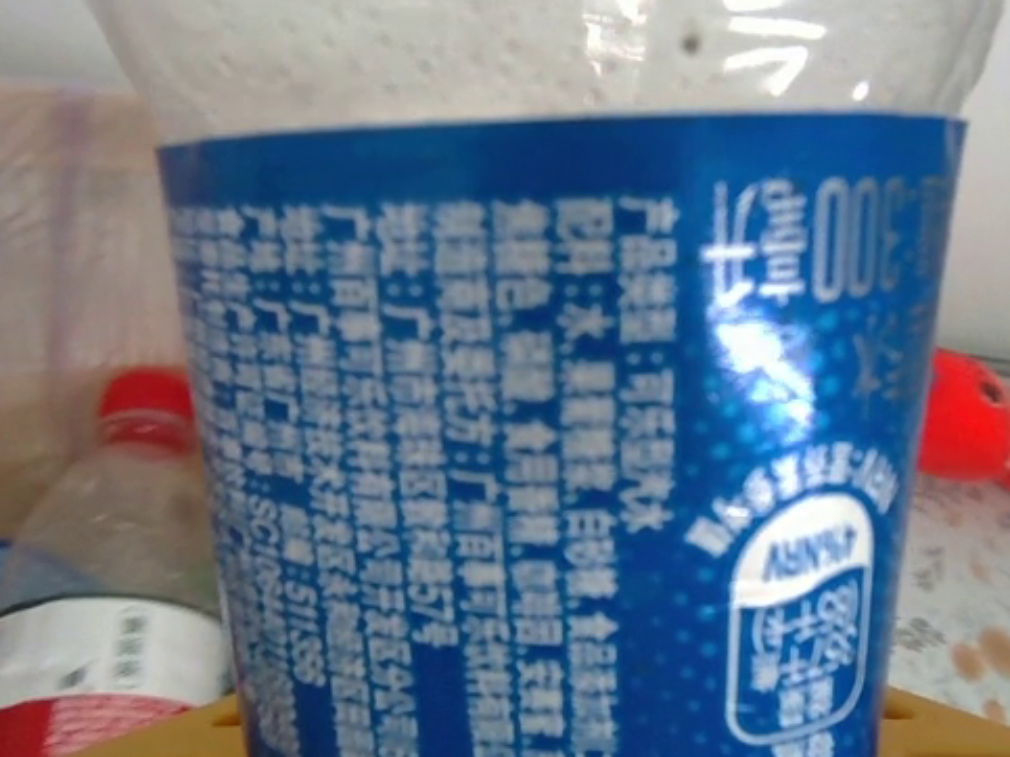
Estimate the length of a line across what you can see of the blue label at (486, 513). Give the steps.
Real span ≈ 4.9 cm
Edges: (213, 516), (905, 509)
Apparent span = √((905 - 213)² + (516 - 509)²) = 692 px
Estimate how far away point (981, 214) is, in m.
0.702
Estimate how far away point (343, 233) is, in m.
0.048
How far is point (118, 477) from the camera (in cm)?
23.8
